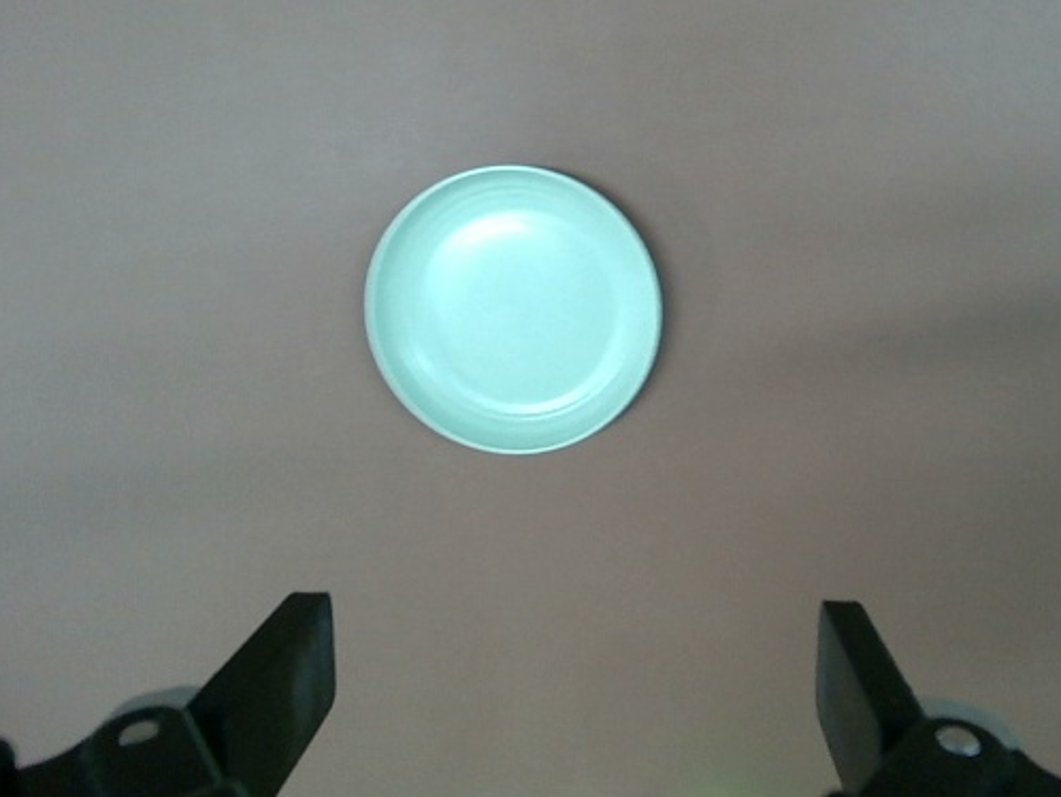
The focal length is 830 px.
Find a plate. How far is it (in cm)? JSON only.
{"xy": [510, 278], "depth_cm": 57.6}
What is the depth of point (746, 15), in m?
0.540
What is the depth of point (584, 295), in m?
0.575
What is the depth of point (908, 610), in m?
0.624
